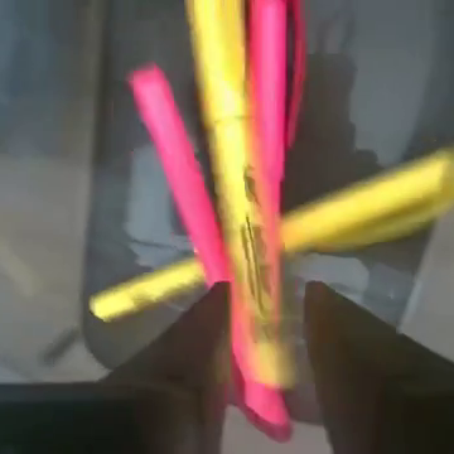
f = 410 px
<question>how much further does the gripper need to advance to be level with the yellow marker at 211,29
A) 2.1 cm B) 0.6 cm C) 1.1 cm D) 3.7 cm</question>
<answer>D) 3.7 cm</answer>
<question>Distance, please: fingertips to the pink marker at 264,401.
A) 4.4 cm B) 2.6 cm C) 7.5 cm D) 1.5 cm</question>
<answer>A) 4.4 cm</answer>
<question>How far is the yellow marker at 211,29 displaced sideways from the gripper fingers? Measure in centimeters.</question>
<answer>1.6 cm to the left.</answer>
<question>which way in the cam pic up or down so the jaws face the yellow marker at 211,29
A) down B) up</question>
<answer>B) up</answer>
